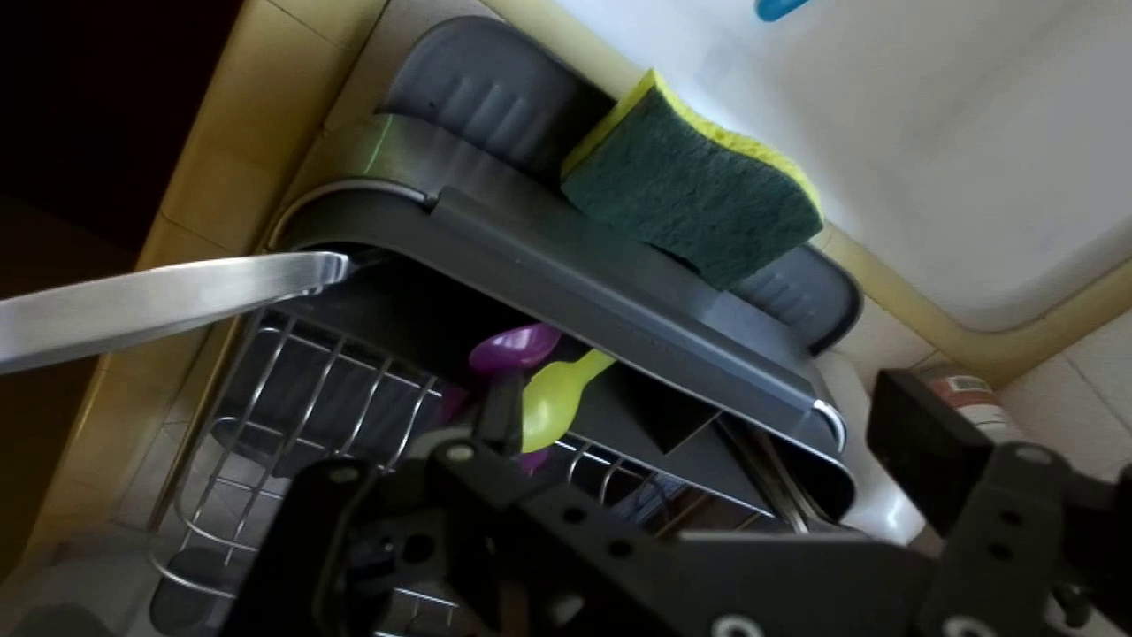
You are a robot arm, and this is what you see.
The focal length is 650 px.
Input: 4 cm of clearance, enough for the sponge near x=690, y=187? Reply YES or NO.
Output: NO.
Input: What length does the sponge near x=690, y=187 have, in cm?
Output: I make the sponge near x=690, y=187 about 11.6 cm.
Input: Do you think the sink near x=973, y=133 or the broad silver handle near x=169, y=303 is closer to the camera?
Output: The broad silver handle is the nearer one.
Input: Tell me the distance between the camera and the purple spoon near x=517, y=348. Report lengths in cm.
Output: About 25.3 cm.
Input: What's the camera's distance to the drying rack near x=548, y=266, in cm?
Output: 27.6 cm, roughly.
